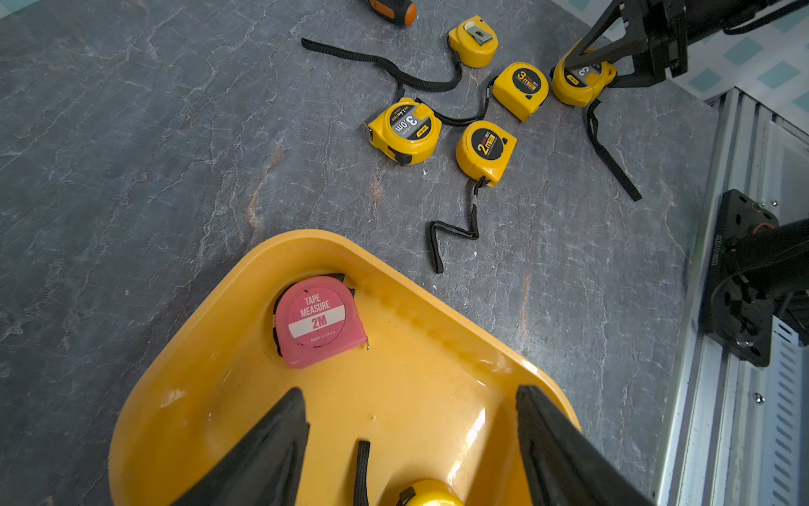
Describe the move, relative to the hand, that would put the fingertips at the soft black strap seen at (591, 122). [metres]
0.234 metres right, 0.056 metres up and 0.326 metres forward to reach the soft black strap seen at (591, 122).
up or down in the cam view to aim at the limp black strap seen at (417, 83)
Shift up.
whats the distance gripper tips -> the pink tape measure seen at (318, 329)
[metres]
0.128 metres in a straight line.
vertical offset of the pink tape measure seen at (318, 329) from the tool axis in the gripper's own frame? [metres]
The gripper's vertical error to the pink tape measure seen at (318, 329), expressed in its own frame, is 0.056 metres down.
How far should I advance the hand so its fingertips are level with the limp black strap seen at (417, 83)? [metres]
I'd say 0.294 metres.
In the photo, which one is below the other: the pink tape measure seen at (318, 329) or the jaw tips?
In the photo, the jaw tips are below the pink tape measure seen at (318, 329).
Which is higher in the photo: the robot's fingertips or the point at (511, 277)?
In the photo, the point at (511, 277) appears higher than the robot's fingertips.
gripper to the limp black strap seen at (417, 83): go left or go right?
For the limp black strap seen at (417, 83), it's right.
